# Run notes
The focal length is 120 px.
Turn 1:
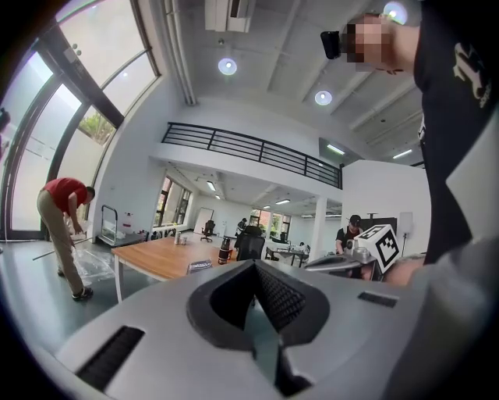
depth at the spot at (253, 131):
3.5 m.
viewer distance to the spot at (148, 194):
3.0 m.
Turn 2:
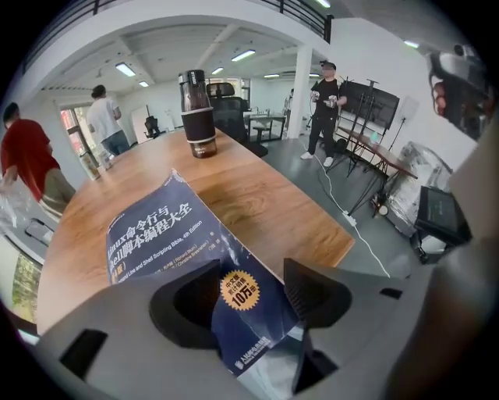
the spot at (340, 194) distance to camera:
1.4 m.
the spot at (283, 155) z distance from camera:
2.2 m.
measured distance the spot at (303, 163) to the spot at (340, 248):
2.1 m.
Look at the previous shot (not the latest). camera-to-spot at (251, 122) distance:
3.5 m.
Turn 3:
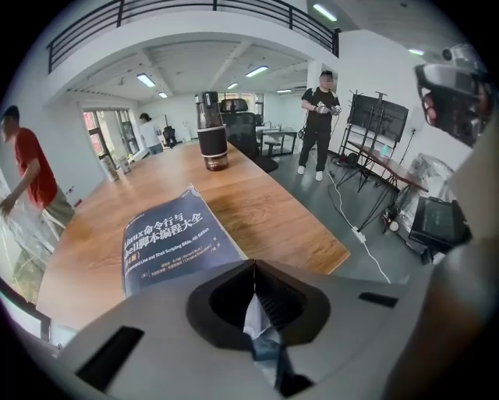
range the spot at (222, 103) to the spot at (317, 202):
1.7 m.
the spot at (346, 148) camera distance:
2.4 m.
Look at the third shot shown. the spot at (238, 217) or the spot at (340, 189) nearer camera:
The spot at (238, 217).
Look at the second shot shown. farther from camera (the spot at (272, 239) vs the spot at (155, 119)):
The spot at (155, 119).
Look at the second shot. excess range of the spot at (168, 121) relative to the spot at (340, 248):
4.2 m.
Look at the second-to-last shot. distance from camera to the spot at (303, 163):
2.0 m.
